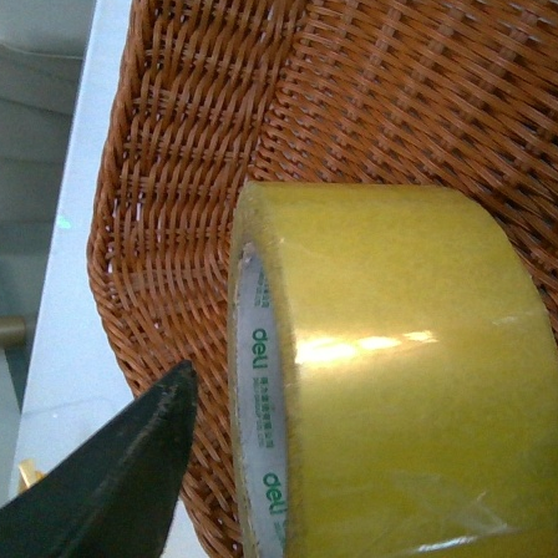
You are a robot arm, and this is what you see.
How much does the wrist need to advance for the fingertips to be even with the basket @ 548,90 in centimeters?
6.8

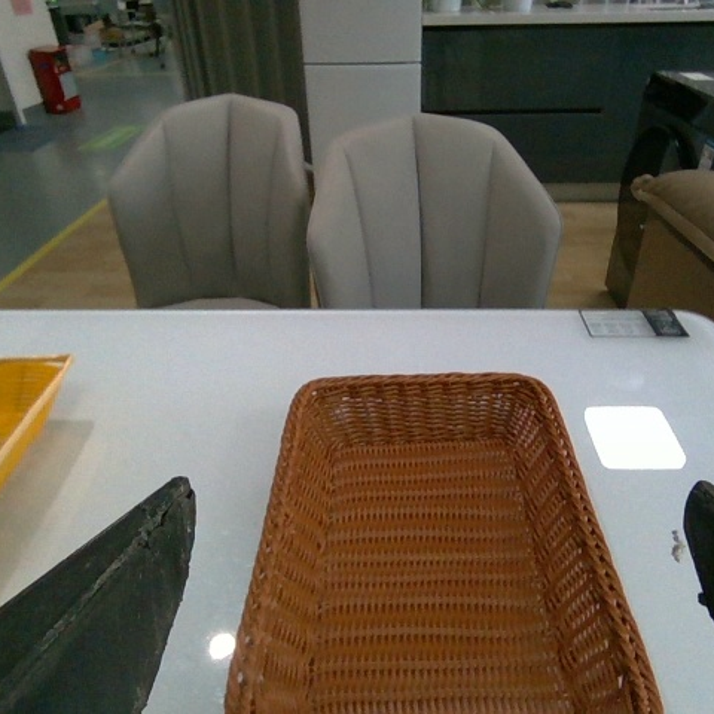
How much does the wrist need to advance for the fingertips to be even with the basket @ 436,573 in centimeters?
24.4

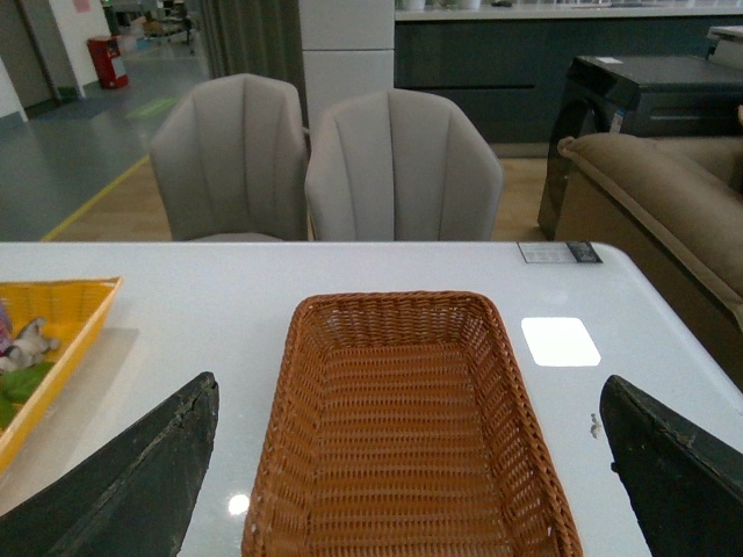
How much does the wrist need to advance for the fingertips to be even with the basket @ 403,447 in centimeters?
24.4

